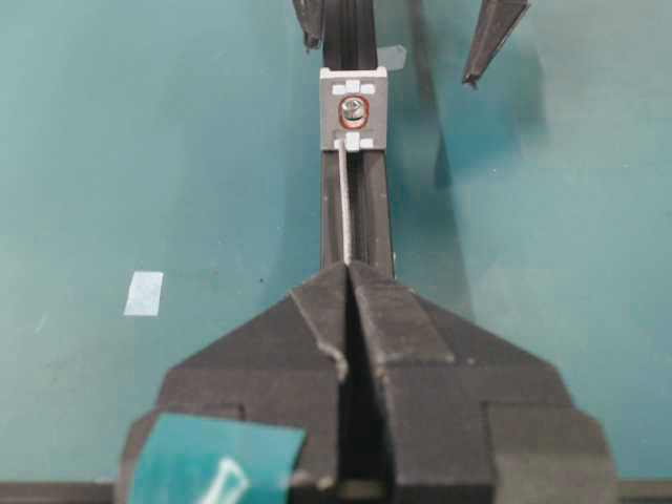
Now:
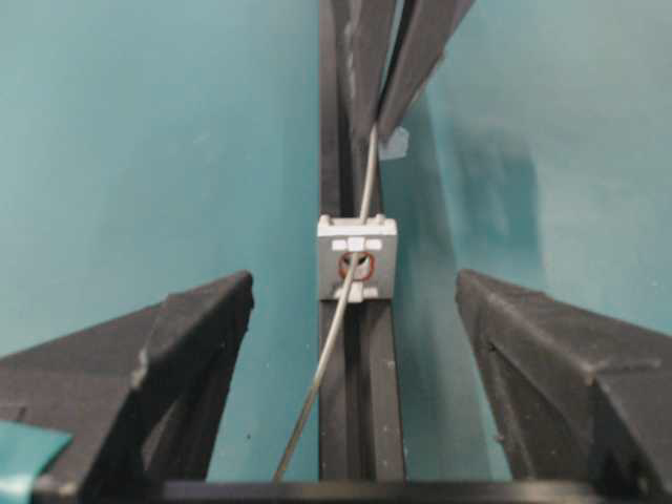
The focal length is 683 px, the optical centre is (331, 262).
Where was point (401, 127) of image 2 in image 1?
[400, 45]
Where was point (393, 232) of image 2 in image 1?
[384, 75]
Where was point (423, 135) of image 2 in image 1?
[420, 51]
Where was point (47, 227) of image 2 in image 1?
[83, 125]
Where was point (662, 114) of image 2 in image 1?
[639, 33]
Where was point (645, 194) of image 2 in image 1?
[620, 96]
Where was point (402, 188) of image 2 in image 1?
[400, 93]
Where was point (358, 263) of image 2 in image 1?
[355, 109]
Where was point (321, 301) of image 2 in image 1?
[324, 152]
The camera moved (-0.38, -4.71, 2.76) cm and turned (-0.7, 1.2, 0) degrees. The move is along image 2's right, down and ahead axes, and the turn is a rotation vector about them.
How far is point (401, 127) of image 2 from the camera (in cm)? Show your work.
Same point in image 1: (400, 45)
Lens distortion: small
Corrected for the turn = (400, 45) rotated by (0.7, -1.2, 0) degrees = (386, 36)
Shift in y = 36 - 127 = -91 px
Pixels from centre = 36 - 262 = -226 px
Depth = (focal length · move down - pixels from centre · move ahead) / shift = (683 · (-4.71) - (-226) · 2.76) / (-91) = (-3216.93 - (-623.76)) / (-91) = -2593.17 / (-91) = 28.5 cm
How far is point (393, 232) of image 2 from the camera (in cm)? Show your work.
Same point in image 1: (384, 75)
Lens distortion: small
Corrected for the turn = (384, 75) rotated by (0.7, -1.2, 0) degrees = (370, 66)
Shift in y = 66 - 232 = -166 px
Pixels from centre = 66 - 262 = -196 px
Depth = (focal length · move down - pixels from centre · move ahead) / shift = (683 · (-4.71) - (-196) · 2.76) / (-166) = (-3216.93 - (-540.96)) / (-166) = -2675.97 / (-166) = 16.1 cm
